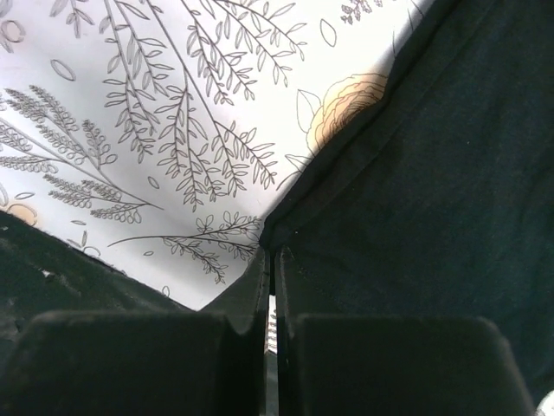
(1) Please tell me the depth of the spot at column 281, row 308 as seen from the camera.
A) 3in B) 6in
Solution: A
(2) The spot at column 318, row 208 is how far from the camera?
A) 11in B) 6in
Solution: B
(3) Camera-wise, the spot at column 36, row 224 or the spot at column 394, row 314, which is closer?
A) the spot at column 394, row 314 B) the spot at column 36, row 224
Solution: B
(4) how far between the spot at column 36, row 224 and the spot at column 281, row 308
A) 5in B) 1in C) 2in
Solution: A
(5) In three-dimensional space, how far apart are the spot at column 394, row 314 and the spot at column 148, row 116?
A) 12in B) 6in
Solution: B
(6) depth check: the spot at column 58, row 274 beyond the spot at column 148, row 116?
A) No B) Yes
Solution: B
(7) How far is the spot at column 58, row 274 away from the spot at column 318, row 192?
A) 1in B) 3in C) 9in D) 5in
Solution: D
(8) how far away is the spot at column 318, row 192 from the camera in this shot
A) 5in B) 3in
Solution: A
